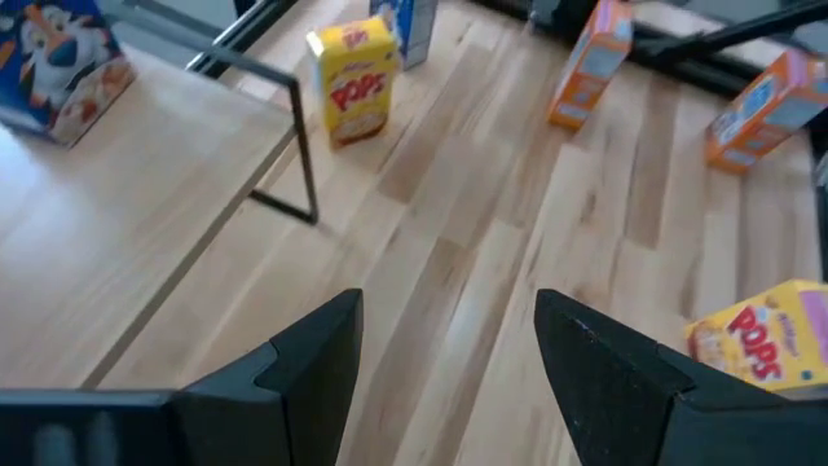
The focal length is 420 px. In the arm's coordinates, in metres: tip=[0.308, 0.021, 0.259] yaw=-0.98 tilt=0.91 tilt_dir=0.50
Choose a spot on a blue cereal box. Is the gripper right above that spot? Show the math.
Blue cereal box: at (65, 69)
Spot straight below the gripper: (392, 436)
Error right in the image ≈ -0.207 m
Error up in the image ≈ 0.167 m
Image right, in the arm's axes = (cos(yaw), sin(yaw)) = (cos(-0.98), sin(-0.98)) = (0.557, -0.830)
Image up, in the arm's axes = (-sin(yaw), cos(yaw)) = (0.830, 0.557)
Move = error right × image right + error up × image up = -0.207 × (0.557, -0.830) + 0.167 × (0.830, 0.557) = (0.023, 0.265) m
New position = tip + move = (0.308, 0.021) + (0.023, 0.265) = (0.331, 0.286) m
Length of the move = √(0.023² + 0.265²) = 0.266 m
Lined up (within 0.02 m)? 0.266 ≥ 0.02, so no
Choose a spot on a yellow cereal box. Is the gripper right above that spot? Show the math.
Yellow cereal box: at (352, 47)
Spot straight below the gripper: (392, 436)
Error right in the image ≈ -0.054 m
Error up in the image ≈ 0.296 m
Image right, in the arm's axes = (cos(yaw), sin(yaw)) = (cos(-0.98), sin(-0.98)) = (0.557, -0.830)
Image up, in the arm's axes = (-sin(yaw), cos(yaw)) = (0.830, 0.557)
Move = error right × image right + error up × image up = -0.054 × (0.557, -0.830) + 0.296 × (0.830, 0.557) = (0.216, 0.210) m
New position = tip + move = (0.308, 0.021) + (0.216, 0.210) = (0.524, 0.231) m
Length of the move = √(0.216² + 0.210²) = 0.301 m
Lined up (within 0.02 m)? 0.301 ≥ 0.02, so no
